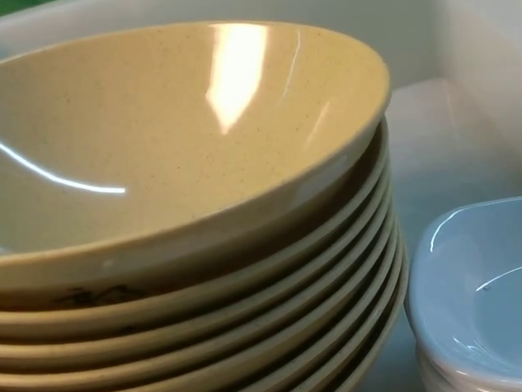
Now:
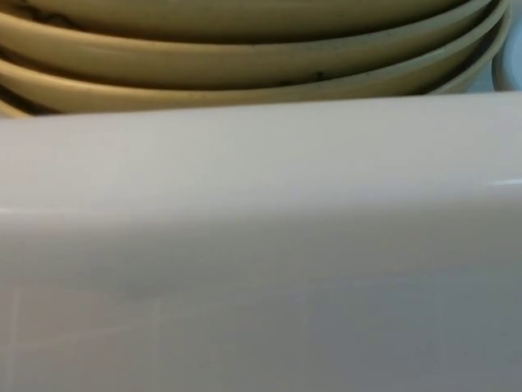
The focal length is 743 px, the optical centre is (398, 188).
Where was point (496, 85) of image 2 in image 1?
[412, 327]
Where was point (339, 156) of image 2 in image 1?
out of view
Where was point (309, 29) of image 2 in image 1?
out of view
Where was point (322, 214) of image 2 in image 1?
out of view
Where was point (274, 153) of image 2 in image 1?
out of view
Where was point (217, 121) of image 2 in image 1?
out of view
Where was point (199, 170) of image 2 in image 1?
out of view
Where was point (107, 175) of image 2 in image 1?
out of view
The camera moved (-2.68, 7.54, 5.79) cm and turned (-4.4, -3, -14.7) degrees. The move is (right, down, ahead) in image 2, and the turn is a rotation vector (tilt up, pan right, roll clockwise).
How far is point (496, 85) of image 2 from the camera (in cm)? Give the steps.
In image 1: (412, 327)
Lens distortion: small
With the camera's turn undone = (412, 327) rotated by (4.4, 3, 14.7) degrees = (422, 273)
Shift in y = 273 - 85 = 188 px
Pixels from centre = 273 - 188 = 85 px
Depth = (focal length * move down - pixels from centre * move ahead) / shift = (743 * 7.54 - 85 * 5.79) / 188 = (5602.22 - 492.15) / 188 = 5110.07 / 188 = 27.2 cm
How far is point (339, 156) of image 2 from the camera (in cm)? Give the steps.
In image 1: out of view, so can't triangulate
Estimated depth: about 10.8 cm
